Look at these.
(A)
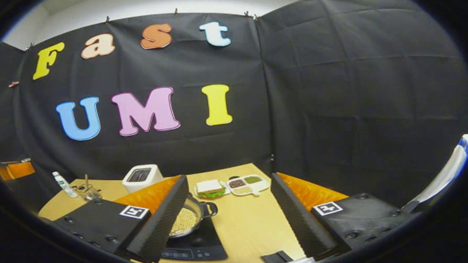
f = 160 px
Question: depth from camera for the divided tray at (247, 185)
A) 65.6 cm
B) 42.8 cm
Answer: A

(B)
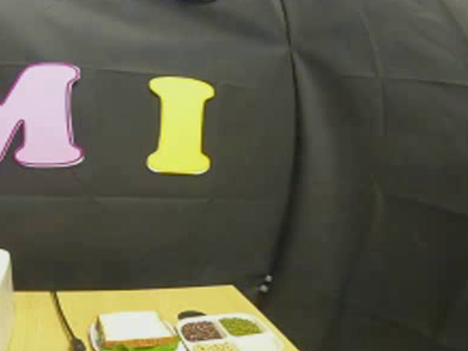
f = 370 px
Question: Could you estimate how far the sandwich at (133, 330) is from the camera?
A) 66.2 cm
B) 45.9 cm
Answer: B

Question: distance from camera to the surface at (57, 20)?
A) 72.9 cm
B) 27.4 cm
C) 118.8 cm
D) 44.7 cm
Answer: A

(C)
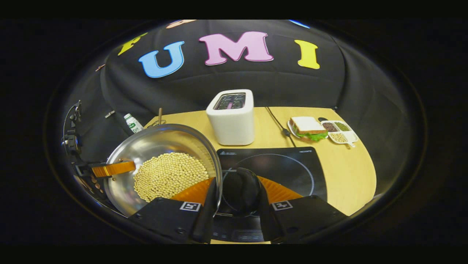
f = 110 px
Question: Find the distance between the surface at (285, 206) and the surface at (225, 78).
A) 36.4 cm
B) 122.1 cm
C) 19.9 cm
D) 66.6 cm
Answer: D

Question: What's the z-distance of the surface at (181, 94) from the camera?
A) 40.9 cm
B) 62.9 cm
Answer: B

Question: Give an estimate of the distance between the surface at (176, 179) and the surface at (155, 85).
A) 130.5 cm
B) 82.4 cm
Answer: B

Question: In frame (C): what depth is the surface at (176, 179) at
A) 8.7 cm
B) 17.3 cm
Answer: B

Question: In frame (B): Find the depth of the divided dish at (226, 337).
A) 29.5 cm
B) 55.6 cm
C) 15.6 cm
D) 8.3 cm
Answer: B

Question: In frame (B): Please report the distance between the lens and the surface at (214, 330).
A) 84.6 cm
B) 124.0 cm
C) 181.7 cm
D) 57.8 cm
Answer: D

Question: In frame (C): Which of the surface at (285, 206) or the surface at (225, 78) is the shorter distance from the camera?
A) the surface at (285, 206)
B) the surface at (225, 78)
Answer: A

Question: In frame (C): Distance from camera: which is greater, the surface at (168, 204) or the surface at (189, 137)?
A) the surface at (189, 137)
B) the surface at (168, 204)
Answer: A

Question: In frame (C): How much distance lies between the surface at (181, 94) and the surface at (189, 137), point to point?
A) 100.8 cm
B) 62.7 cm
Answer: B

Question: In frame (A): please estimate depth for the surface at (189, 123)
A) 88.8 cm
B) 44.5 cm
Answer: A

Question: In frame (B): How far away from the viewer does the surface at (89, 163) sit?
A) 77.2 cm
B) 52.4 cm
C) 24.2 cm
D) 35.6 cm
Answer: A

